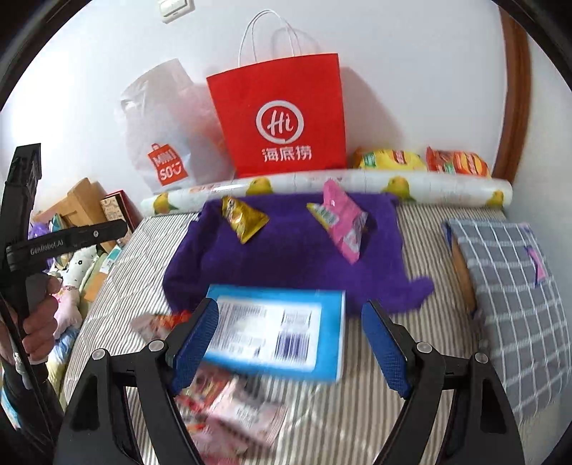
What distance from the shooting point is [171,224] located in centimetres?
45.6

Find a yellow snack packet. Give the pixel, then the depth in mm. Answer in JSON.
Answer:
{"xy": [243, 218], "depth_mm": 362}

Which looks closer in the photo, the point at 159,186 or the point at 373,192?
the point at 373,192

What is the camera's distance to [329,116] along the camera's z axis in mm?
324

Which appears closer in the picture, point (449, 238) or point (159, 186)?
point (449, 238)

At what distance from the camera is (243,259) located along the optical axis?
0.343 meters

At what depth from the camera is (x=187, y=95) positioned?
323 millimetres

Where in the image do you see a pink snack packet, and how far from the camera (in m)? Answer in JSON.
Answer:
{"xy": [345, 222], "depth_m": 0.295}

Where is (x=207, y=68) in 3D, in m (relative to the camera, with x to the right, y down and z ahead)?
(-0.189, -0.397, 0.356)

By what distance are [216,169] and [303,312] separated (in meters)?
0.363

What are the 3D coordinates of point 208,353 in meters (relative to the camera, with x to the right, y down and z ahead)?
(-0.082, 0.111, 0.190)

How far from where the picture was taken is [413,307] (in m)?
0.225

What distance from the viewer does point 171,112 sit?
31.0cm

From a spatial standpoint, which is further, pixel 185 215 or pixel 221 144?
pixel 185 215

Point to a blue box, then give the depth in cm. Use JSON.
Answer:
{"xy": [279, 333], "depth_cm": 19.5}

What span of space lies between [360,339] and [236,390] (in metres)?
0.151

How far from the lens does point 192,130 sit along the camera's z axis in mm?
358

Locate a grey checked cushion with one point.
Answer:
[515,286]

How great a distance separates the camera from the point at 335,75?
26.8cm

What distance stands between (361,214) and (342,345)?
19.5cm

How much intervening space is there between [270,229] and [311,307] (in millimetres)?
200
